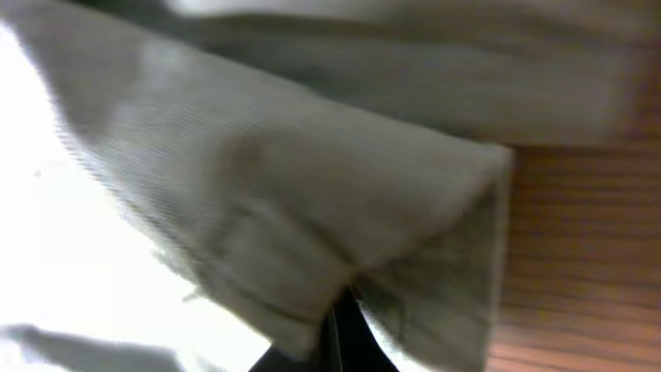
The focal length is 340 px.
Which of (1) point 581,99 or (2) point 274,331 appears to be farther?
(2) point 274,331

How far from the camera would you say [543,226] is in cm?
7.3

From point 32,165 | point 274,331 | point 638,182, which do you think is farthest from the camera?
point 32,165

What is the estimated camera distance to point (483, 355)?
0.089 metres

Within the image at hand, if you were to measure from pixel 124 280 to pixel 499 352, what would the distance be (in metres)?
0.125

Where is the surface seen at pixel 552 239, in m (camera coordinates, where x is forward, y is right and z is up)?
(0.073, 0.050, -0.012)

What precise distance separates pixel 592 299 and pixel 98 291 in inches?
6.28

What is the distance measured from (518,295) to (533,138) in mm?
38

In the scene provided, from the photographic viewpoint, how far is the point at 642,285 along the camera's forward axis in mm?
70

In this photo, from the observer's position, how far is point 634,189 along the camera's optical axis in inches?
2.54

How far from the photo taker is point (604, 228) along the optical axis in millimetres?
69

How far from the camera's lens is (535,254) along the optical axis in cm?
7.6

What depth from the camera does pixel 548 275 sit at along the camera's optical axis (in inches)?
3.00

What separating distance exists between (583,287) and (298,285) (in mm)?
65

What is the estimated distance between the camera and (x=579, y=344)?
7.9 cm

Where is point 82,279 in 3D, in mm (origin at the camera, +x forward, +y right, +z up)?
(130, -96, -37)

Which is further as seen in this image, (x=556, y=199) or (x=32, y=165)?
(x=32, y=165)

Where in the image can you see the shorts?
(259, 176)
